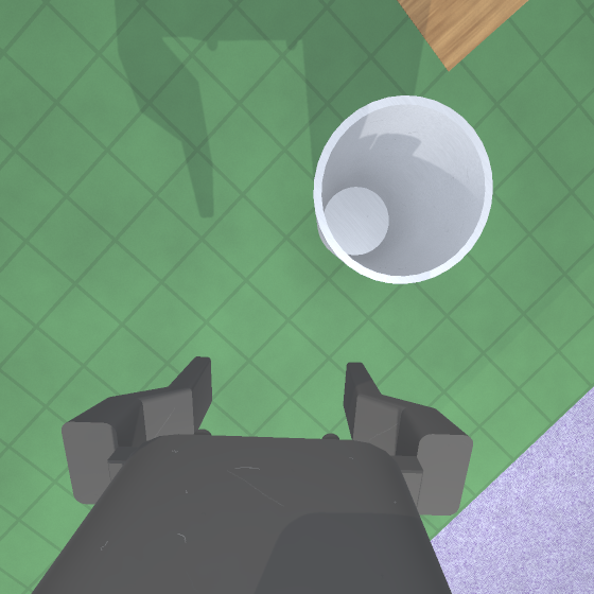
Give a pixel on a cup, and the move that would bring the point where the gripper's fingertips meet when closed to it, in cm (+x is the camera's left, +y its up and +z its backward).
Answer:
(402, 190), offset (-6.6, 9.7, -2.7)

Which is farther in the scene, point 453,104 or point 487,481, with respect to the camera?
point 487,481

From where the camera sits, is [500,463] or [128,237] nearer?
[128,237]

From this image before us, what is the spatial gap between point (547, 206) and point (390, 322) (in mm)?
127

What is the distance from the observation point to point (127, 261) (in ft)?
0.605

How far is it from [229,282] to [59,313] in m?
0.108

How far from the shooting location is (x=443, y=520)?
215mm

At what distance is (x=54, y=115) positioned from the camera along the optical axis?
0.173 m

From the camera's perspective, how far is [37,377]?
0.190 metres

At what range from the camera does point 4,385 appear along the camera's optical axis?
0.623 ft

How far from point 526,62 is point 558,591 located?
1.873 meters

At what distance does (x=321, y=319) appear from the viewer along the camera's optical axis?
19.4 centimetres

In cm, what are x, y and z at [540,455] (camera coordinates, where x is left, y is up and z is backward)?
(-90.8, -59.2, -110.0)

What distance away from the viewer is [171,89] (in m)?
0.175

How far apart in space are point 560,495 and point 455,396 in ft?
4.774

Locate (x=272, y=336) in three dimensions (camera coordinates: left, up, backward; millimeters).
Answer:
(16, -26, -194)

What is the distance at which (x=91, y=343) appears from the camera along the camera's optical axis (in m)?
0.189

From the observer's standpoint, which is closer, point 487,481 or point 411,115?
point 411,115
